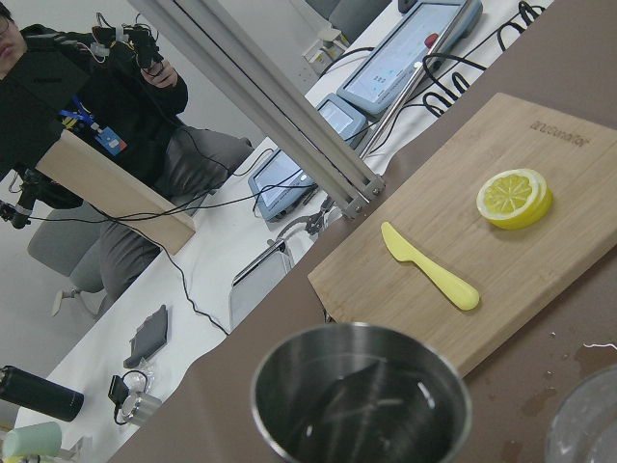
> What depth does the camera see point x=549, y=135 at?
0.464 m.
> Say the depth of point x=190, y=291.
1.042 m.
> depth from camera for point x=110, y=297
1.382 m.
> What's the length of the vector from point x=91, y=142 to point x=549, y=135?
1.322 m.
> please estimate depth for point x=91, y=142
1.391 m.
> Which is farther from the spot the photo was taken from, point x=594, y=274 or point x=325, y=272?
Point x=325, y=272.
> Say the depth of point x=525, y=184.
0.423 m.
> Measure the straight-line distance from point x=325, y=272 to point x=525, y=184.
0.250 m.
